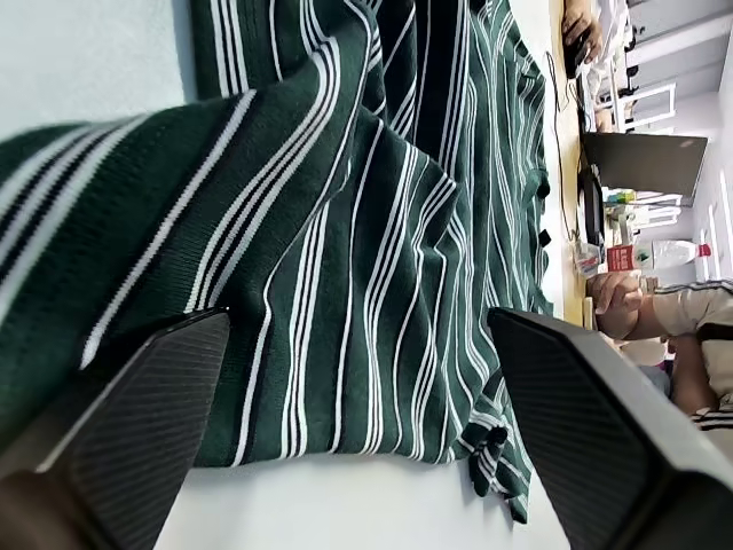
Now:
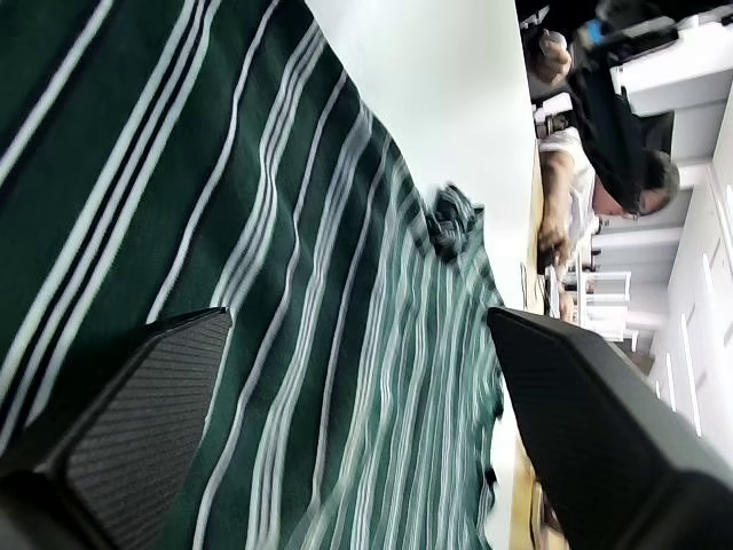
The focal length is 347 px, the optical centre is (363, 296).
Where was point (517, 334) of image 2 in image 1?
on the gripper
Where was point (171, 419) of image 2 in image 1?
on the gripper
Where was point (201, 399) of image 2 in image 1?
on the gripper
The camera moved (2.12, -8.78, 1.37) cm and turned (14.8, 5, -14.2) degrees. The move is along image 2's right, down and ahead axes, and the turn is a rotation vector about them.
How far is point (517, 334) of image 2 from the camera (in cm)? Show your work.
Same point in image 1: it moves with the camera, so can't triangulate
Depth by eye: about 8.2 cm
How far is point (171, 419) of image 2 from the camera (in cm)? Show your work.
Same point in image 1: it moves with the camera, so can't triangulate
Depth by eye: about 7.0 cm
